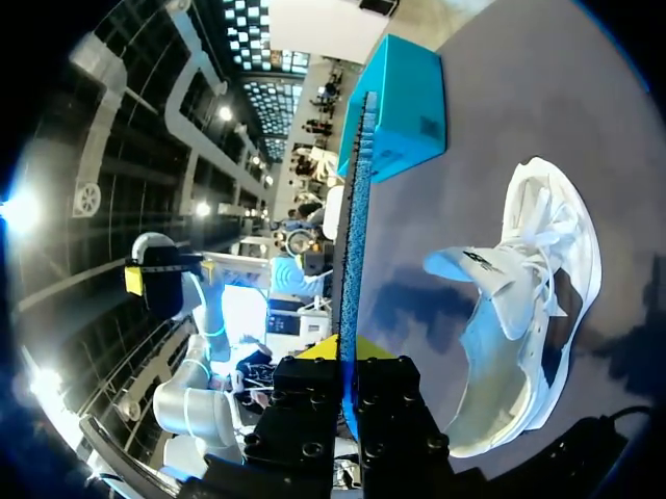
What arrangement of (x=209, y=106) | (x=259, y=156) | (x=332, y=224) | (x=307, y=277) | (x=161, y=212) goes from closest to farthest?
(x=332, y=224)
(x=307, y=277)
(x=161, y=212)
(x=209, y=106)
(x=259, y=156)

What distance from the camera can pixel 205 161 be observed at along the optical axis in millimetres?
4985

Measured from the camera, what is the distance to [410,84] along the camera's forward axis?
1.044ft

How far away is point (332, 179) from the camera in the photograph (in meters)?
2.760

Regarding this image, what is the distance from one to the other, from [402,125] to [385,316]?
445mm

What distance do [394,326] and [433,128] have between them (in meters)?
0.440

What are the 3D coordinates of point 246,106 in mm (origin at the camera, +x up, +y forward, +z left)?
(5129, 5642, 3490)

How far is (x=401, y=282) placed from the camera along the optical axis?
1.620 ft

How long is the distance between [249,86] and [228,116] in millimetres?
1290

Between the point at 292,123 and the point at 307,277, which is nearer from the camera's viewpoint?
the point at 307,277

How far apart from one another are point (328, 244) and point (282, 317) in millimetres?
2237

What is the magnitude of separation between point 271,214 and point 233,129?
332.6cm

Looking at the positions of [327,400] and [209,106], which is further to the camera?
[209,106]

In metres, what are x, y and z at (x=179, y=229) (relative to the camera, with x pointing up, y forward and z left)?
(0.721, 4.651, 4.581)

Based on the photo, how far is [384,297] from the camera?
0.569 metres

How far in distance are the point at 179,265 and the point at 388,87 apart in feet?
1.513

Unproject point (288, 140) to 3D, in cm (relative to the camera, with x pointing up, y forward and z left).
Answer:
(370.5, 619.2, 190.0)

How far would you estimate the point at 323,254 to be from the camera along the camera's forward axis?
111.45 inches

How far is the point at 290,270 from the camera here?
310.2 cm

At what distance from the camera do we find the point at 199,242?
18.060 ft

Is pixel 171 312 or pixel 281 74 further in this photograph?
pixel 281 74

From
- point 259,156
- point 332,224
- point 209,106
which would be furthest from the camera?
point 259,156

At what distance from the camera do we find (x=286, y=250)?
11.363 feet
